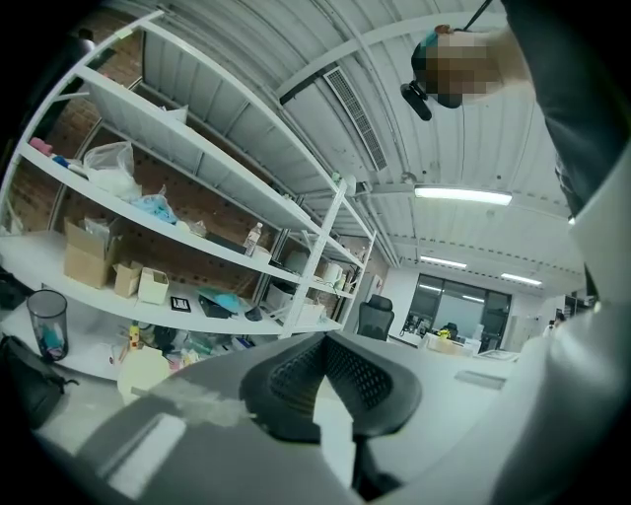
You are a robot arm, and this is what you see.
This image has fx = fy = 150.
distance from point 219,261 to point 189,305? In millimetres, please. 558
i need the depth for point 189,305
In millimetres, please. 701
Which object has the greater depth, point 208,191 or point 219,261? point 219,261
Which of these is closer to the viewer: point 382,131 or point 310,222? point 310,222
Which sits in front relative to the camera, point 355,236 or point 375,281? point 355,236
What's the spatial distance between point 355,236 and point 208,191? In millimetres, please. 1843
